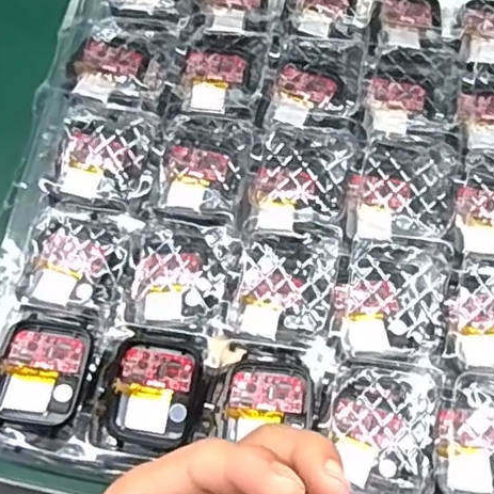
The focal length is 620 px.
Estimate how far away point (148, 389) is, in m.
0.261
